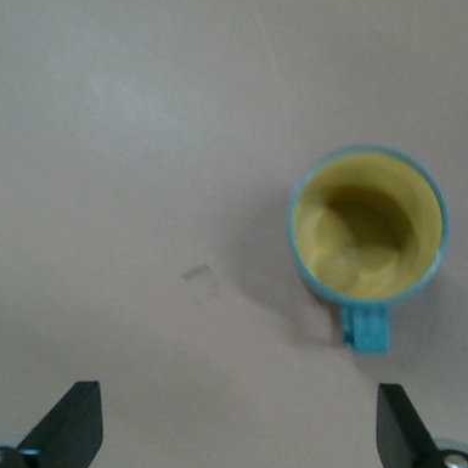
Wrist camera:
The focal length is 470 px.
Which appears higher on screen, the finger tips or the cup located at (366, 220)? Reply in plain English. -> The cup located at (366, 220) is higher in the image.
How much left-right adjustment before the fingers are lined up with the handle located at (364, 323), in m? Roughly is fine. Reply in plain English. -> Seen from the wrist camera, the handle located at (364, 323) is offset from the fingertips by 0.07 m right.
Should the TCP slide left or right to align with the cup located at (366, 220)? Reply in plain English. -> The cup located at (366, 220) is positioned to the gripper's right.
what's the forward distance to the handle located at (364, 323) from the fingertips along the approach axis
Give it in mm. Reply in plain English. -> The forward distance from the fingertips along the tool axis to the handle located at (364, 323) is 109 mm.
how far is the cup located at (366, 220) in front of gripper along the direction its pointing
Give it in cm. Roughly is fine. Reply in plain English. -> The axial distance from the jaws to the cup located at (366, 220) is 18 cm.
